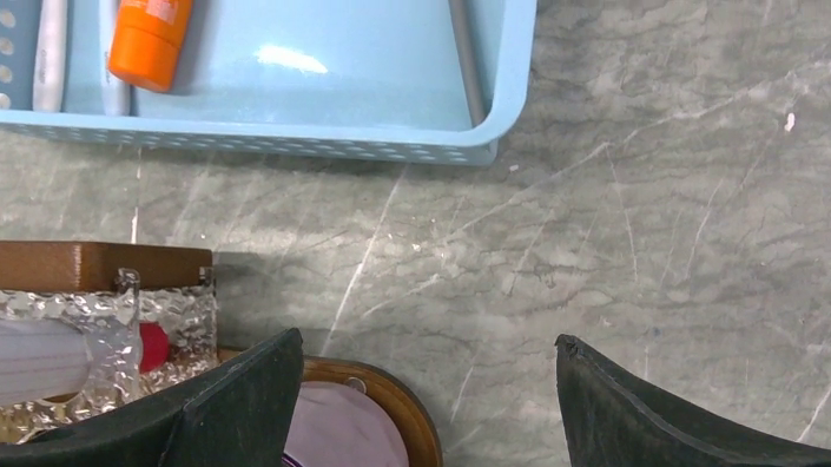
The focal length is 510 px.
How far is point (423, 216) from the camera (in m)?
0.264
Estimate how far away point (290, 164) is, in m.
0.274
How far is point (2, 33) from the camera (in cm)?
27.2
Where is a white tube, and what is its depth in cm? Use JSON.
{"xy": [7, 361], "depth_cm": 17.0}
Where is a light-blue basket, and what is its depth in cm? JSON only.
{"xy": [316, 76], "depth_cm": 26.8}
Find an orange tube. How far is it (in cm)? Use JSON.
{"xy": [143, 27], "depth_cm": 25.3}
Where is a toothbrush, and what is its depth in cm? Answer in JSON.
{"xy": [52, 34], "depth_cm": 28.4}
